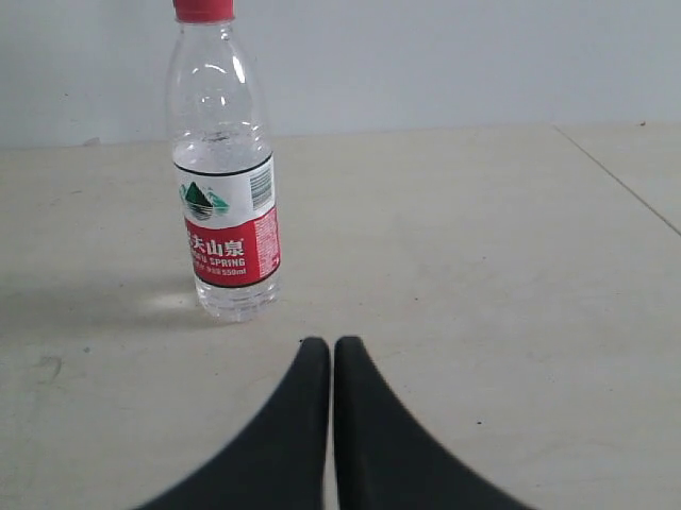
> Tell me which of the spot at (349,46) and the spot at (83,414) is more distant from the lens.
A: the spot at (349,46)
B: the spot at (83,414)
A
> what is distance of the spot at (163,119) to the camera
A: 38 cm
B: 66 cm
B
> From where this photo was taken, how far away is the spot at (453,153)?
A: 139 cm
B: 63 cm
C: 206 cm
D: 94 cm
B
